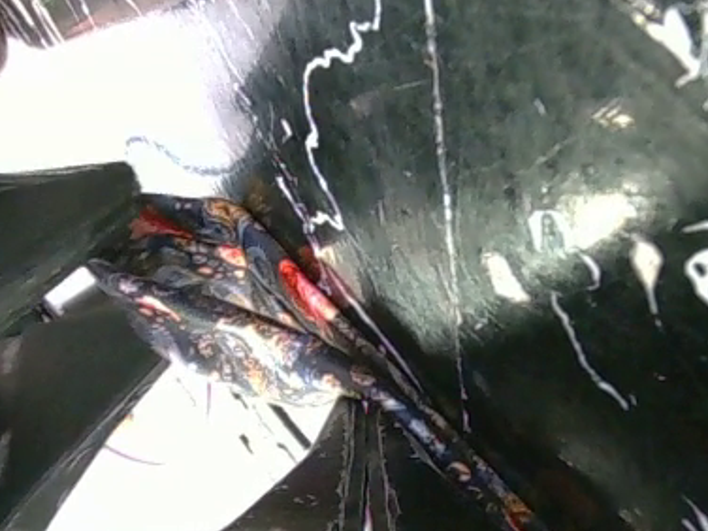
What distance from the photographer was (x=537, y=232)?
6.8 centimetres

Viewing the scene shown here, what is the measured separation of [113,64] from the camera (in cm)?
20.3

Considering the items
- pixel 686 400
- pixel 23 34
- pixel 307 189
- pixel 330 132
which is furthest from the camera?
pixel 23 34

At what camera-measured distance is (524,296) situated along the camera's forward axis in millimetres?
77

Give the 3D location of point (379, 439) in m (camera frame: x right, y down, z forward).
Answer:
(0.004, 0.029, 0.120)

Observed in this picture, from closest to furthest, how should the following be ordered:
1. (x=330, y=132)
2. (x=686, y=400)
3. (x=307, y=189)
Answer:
(x=686, y=400) → (x=330, y=132) → (x=307, y=189)

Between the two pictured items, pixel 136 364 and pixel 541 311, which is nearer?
pixel 541 311

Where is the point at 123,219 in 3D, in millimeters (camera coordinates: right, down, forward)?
(-49, -10, 160)

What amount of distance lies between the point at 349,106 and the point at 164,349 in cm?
9.5

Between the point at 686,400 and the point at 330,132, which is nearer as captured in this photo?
the point at 686,400

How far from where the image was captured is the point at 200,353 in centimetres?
15.5

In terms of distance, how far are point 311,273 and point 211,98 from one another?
3.8 cm

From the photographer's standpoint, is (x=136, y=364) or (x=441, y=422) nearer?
(x=441, y=422)

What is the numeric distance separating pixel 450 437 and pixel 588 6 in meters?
0.089

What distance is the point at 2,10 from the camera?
14.76 inches

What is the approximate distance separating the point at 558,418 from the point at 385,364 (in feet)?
0.170

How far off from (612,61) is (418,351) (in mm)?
77

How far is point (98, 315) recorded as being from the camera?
0.208 metres

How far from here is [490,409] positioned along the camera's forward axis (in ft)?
0.350

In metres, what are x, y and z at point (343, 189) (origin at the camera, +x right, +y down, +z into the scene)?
(-0.001, -0.011, 0.106)

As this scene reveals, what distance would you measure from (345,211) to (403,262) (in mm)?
14

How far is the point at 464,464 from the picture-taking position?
0.388ft

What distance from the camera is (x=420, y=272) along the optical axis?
98 millimetres
